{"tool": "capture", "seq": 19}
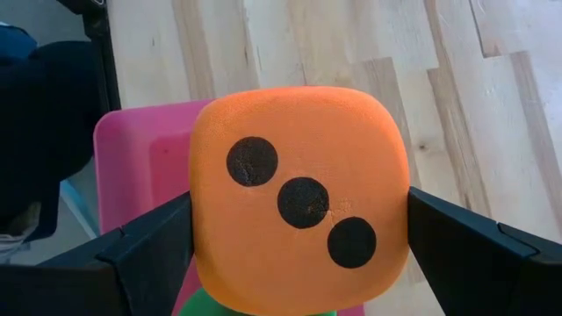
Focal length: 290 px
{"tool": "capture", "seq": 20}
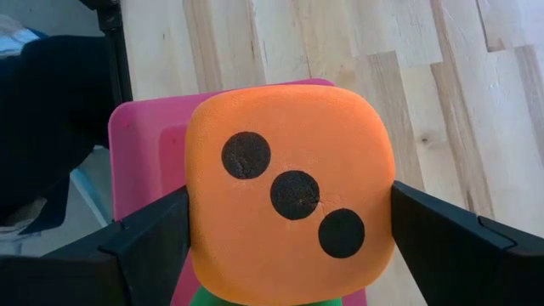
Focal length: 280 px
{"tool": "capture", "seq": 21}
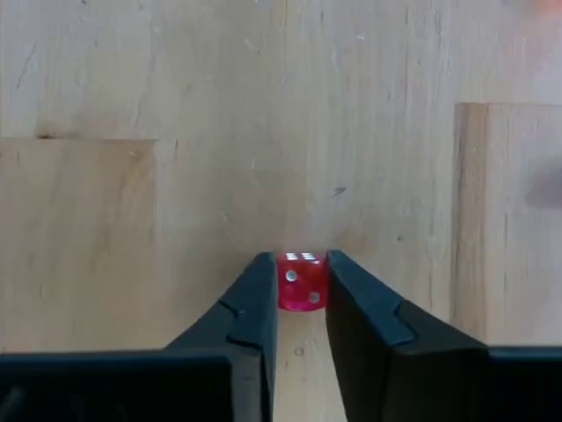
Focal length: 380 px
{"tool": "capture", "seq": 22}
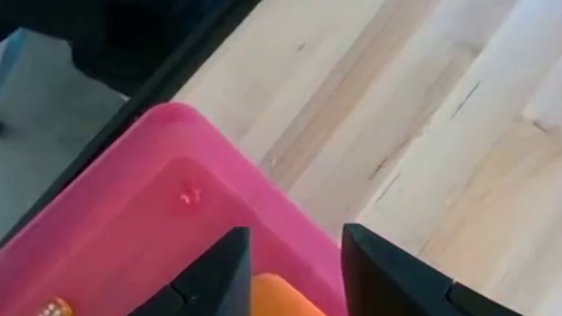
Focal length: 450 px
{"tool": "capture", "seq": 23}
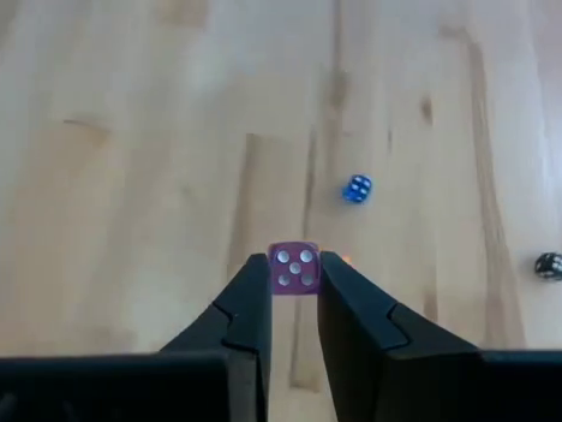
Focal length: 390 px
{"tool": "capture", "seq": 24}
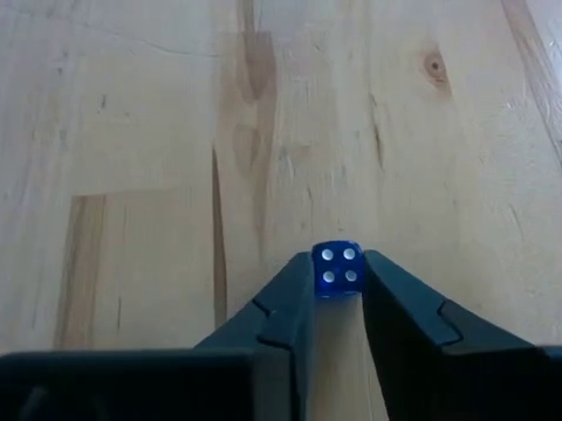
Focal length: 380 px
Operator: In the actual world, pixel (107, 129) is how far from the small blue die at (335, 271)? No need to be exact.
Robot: approx. 0.09 metres
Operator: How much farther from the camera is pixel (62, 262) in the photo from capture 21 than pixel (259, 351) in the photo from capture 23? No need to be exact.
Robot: 0.04 metres
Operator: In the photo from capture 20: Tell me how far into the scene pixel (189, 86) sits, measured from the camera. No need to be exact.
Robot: approx. 0.29 metres
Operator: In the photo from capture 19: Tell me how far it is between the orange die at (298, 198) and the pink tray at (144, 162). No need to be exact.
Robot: approx. 0.22 metres
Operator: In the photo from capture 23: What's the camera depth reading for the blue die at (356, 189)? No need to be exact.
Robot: approx. 0.25 metres
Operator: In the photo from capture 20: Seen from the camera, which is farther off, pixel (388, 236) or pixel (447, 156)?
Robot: pixel (447, 156)
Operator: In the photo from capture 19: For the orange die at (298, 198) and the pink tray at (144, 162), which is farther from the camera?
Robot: the pink tray
